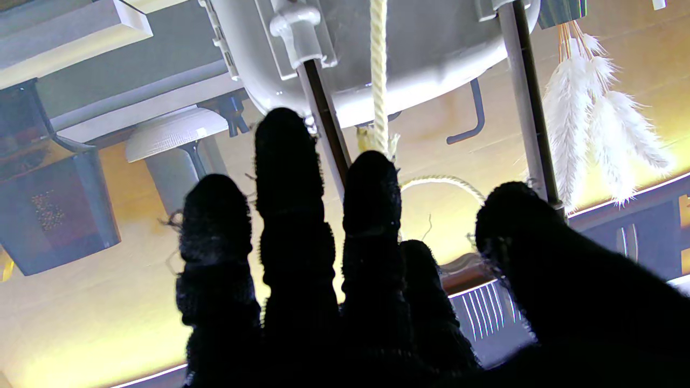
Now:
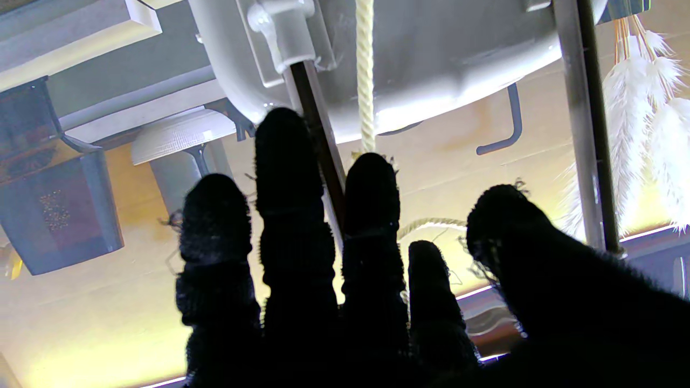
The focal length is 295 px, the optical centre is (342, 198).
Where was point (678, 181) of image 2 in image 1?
[616, 162]
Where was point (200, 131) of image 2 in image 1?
[194, 128]
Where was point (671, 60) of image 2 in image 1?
[605, 58]
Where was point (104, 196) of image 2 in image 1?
[98, 194]
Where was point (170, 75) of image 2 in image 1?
[162, 76]
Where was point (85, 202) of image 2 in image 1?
[80, 201]
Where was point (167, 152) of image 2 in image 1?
[161, 149]
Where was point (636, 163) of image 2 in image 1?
[581, 148]
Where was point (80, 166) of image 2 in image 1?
[73, 166]
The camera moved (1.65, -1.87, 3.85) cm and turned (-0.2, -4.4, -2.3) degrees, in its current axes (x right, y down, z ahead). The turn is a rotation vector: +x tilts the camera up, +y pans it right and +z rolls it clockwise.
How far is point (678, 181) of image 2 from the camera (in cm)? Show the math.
Same point in image 1: (616, 162)
Lens distortion: too large to triangulate
Estimated depth ≈ 40.6 cm
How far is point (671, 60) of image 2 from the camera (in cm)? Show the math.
Same point in image 1: (605, 58)
Lens distortion: too large to triangulate
Estimated depth ≈ 36.1 cm
